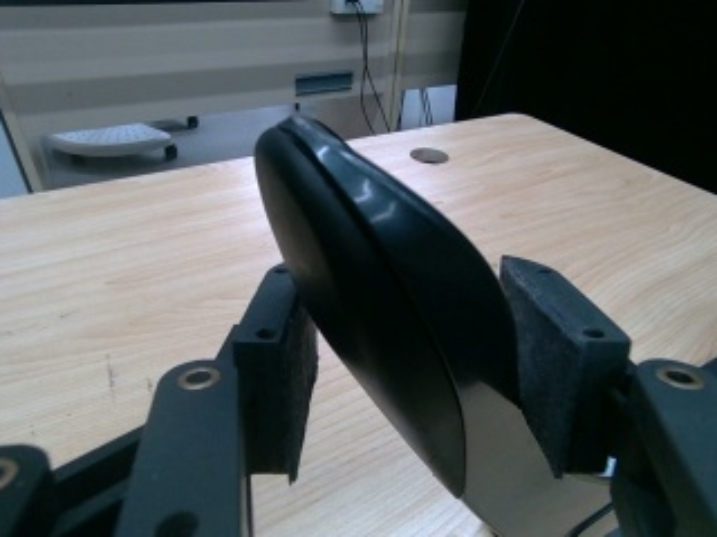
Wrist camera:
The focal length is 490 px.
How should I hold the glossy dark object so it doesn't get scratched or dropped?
Grip it gently but firmly on both sides, keeping hard or gritty surfaces off its shiny finish.
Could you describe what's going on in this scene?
A black two-fingered gripper is around a smooth, curved, dark object with a grey part, above a light wood-grain table. Behind the table are a pale panel with cables hanging down, a whitish perforated item near small wheels, and a very dark area on the right.
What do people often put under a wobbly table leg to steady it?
A folded piece of paper or cardboard
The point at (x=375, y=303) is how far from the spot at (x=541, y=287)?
Close to 3.8 centimeters.
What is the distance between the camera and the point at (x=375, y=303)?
7.0 centimeters from the camera.
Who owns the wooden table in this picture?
Can't tell from the photo.
